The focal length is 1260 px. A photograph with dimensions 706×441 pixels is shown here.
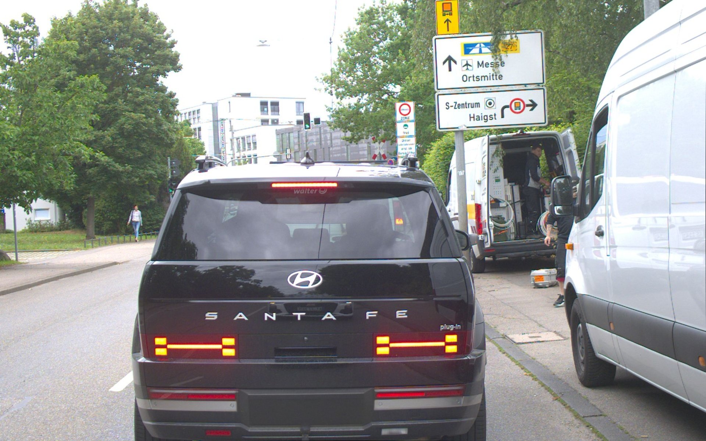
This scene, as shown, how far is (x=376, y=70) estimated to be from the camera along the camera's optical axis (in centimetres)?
6467

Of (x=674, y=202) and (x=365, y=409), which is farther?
(x=674, y=202)

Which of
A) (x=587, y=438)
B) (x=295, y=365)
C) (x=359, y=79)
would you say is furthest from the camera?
(x=359, y=79)

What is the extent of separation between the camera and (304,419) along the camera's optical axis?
6027 millimetres

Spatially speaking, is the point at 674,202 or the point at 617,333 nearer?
the point at 674,202

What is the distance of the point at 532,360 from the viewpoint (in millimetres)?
11705

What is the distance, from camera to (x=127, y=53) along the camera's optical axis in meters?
58.5

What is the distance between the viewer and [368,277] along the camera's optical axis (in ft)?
20.0

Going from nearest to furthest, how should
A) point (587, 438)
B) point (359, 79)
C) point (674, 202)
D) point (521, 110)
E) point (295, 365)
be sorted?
point (295, 365) → point (674, 202) → point (587, 438) → point (521, 110) → point (359, 79)

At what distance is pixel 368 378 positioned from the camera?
6052 millimetres

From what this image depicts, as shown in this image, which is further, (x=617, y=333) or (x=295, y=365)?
(x=617, y=333)

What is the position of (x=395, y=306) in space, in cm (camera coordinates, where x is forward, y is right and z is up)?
(608, 22, -43)

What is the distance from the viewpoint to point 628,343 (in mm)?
8272

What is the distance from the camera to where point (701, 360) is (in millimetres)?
6303

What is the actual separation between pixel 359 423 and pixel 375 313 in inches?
20.8

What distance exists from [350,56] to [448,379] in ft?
187

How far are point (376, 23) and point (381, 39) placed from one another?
0.92m

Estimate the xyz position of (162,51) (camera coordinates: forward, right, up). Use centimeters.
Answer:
(5956, -891, 773)

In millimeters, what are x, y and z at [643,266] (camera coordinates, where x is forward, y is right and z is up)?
(7577, 1759, -305)

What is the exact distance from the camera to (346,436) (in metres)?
6.01

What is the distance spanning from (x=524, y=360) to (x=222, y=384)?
6.16m

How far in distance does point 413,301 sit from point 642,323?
224 centimetres

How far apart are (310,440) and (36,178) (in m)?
29.9
